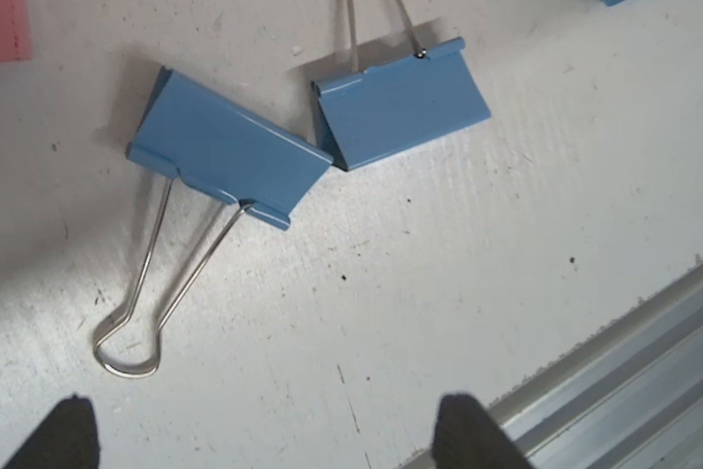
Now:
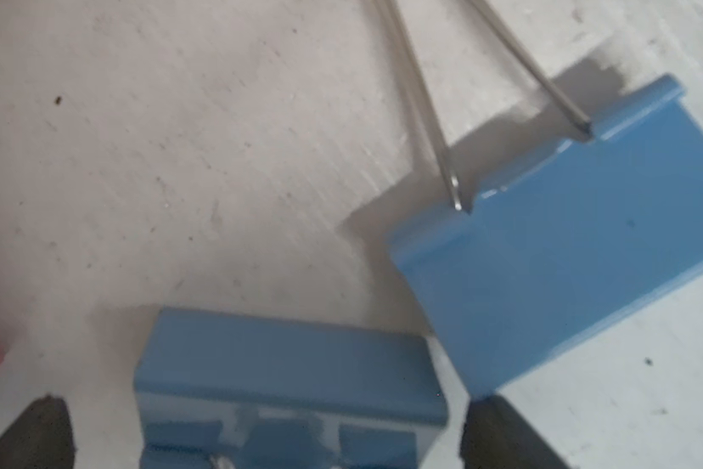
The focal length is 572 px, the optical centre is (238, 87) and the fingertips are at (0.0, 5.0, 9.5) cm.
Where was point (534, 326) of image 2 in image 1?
[379, 136]
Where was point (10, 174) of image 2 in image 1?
out of view
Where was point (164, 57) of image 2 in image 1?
out of view
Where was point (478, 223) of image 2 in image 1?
[363, 81]
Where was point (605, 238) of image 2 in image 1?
[420, 103]
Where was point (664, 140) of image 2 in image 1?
[453, 67]
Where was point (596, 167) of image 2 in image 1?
[423, 69]
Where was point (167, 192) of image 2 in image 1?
out of view
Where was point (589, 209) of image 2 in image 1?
[416, 88]
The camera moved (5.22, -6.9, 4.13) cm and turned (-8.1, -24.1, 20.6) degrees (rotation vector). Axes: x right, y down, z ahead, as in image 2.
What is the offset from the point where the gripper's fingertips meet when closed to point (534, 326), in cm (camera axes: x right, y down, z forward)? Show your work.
In image 1: (379, 136)
Lens distortion: small
Corrected for the turn = (379, 136) rotated by (8.1, 24.1, -20.6) degrees = (675, -58)
Shift in y = -58 - 326 = -384 px
Pixels from centre = -58 - 87 = -145 px
Depth = (focal length · move down - pixels from centre · move ahead) / shift = (572 · (-6.9) - (-145) · 4.13) / (-384) = (-3946.8 - (-598.85)) / (-384) = -3347.95 / (-384) = 8.7 cm
Right of the camera ≈ 4.5 cm
Down from the camera ≈ 3.4 cm
Offset = (right, down, depth) - fingertips = (4.5, 3.4, 8.7) - (0.0, 5.0, 9.5) = (4.5, -1.6, -0.8) cm
Would the fingertips close on that exact spot? no
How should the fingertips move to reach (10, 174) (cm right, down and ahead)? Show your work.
In image 1: out of view, so can't triangulate
Depth by eye ≈ 10.6 cm
Right of the camera = (x - centre x) · depth / focal length = (10 - 238) · 10.6 / 572 = -4.2 cm
Down from the camera = (y - centre y) · depth / focal length = (174 - 87) · 10.6 / 572 = 1.6 cm
Offset = (right, down, depth) - fingertips = (-4.2, 1.6, 10.6) - (0.0, 5.0, 9.5) = (-4.2, -3.4, 1.1) cm
Would the fingertips close on that exact spot? no
